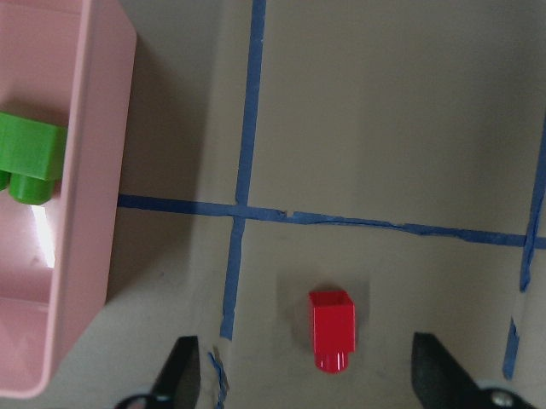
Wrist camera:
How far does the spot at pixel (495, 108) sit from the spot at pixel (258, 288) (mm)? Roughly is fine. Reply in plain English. The segment joining the spot at pixel (258, 288) and the spot at pixel (495, 108) has a length of 233 millimetres.
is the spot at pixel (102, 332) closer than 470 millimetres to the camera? yep
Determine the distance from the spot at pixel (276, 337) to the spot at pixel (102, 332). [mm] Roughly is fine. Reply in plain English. Measured point to point, the spot at pixel (276, 337) and the spot at pixel (102, 332) are 139 millimetres apart.
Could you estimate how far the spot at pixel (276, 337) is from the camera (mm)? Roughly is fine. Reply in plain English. The spot at pixel (276, 337) is at a depth of 322 millimetres.
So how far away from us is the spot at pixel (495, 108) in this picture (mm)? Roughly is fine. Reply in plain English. The distance between the camera and the spot at pixel (495, 108) comes out to 309 millimetres.
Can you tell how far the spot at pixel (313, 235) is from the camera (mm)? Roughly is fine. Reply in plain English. The range from the camera to the spot at pixel (313, 235) is 314 millimetres.
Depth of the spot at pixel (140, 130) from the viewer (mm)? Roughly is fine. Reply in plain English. The distance from the camera to the spot at pixel (140, 130) is 300 millimetres.
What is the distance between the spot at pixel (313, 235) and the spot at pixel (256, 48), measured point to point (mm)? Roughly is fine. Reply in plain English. The vector from the spot at pixel (313, 235) to the spot at pixel (256, 48) has a length of 150 millimetres.
